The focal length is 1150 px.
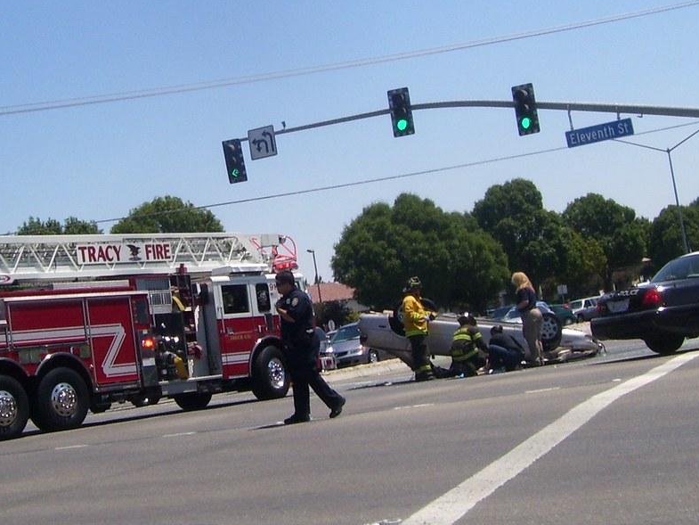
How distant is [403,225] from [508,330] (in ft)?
189

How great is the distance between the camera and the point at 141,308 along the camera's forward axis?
19670mm

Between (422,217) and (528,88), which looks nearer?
(528,88)

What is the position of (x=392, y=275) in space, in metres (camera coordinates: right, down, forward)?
(2.90, 0.91, 78.01)

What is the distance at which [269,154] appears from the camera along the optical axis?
27823 mm

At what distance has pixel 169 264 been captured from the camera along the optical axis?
2162cm

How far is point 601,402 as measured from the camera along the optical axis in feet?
37.2

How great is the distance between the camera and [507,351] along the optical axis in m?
19.6

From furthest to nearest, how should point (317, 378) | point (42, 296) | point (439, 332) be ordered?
point (439, 332) > point (42, 296) > point (317, 378)

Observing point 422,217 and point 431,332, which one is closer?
point 431,332

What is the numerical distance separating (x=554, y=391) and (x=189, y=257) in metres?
10.6

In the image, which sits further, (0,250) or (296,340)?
(0,250)

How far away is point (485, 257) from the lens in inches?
3151

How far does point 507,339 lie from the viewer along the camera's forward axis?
20.1 m

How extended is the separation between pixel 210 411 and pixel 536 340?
5.64 metres

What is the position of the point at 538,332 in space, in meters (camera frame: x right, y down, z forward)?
(3.21, 1.20, 19.66)

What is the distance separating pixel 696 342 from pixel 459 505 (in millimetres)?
15756

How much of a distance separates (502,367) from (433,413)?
740cm

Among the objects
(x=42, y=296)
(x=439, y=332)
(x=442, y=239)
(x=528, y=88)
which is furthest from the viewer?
(x=442, y=239)

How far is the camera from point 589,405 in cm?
1126

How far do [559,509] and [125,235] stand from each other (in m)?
15.3

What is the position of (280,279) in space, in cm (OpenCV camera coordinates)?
(-80, 20, 1328)

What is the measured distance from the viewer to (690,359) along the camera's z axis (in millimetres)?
15607
